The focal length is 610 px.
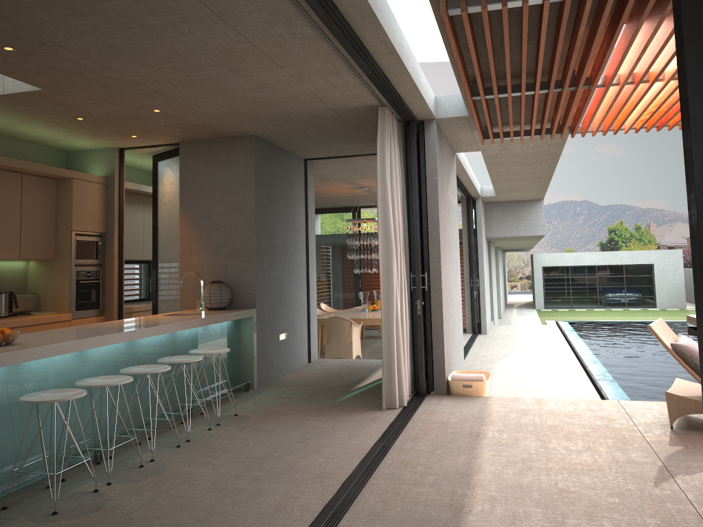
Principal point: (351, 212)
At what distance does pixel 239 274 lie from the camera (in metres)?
7.13

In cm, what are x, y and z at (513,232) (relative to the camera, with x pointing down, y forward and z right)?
(53, 1569, 418)

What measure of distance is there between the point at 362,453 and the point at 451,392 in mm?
2270

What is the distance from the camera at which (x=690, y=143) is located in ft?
7.60

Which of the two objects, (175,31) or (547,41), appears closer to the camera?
(175,31)

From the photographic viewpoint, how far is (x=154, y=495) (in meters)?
3.70

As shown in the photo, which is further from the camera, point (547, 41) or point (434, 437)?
point (434, 437)

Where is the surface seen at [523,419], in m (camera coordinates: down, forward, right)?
(1.82, 5.32, 1.51)

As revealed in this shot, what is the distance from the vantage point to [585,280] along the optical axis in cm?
2997

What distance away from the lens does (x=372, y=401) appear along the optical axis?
609cm

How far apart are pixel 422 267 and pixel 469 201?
808 cm

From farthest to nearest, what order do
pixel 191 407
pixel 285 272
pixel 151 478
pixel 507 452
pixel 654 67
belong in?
pixel 285 272 → pixel 191 407 → pixel 654 67 → pixel 507 452 → pixel 151 478

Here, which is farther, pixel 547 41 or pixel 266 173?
pixel 266 173

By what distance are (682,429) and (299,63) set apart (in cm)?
424

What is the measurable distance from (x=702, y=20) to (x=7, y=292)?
6.84 metres

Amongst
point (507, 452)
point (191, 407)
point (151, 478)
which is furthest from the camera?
point (191, 407)

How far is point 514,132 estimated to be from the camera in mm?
7016

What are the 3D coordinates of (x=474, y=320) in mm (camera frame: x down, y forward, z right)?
(2563, 14367, 2918)

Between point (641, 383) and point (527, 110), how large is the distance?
173 inches

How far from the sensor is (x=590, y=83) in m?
5.03

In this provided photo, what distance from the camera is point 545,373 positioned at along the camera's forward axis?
9.11 m

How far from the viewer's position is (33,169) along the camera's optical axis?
258 inches

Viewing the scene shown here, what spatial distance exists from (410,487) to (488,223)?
12.6 m
